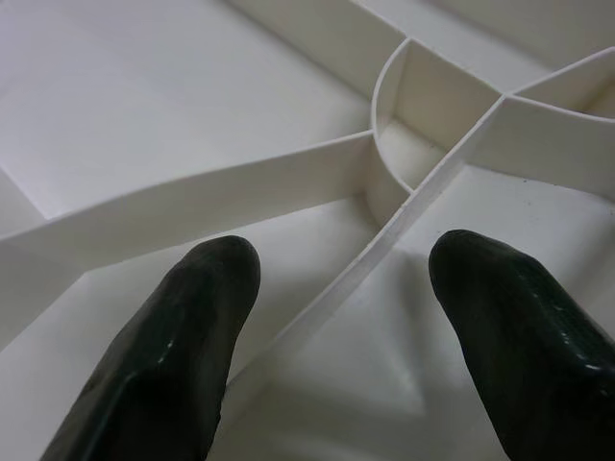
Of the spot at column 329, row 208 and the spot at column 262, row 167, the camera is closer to the spot at column 262, row 167.
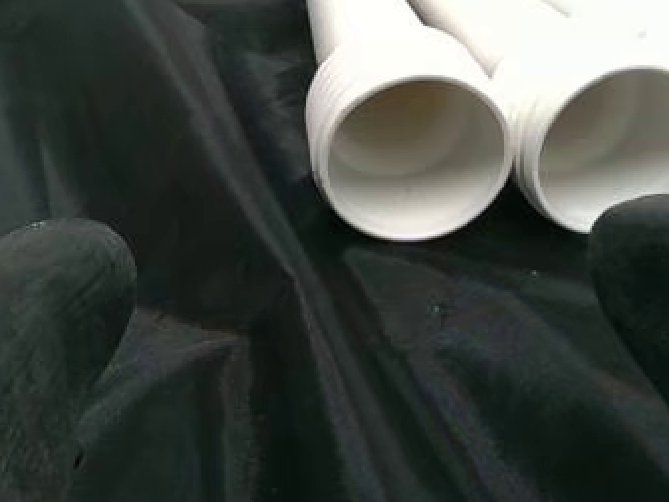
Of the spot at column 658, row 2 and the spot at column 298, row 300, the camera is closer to the spot at column 298, row 300.
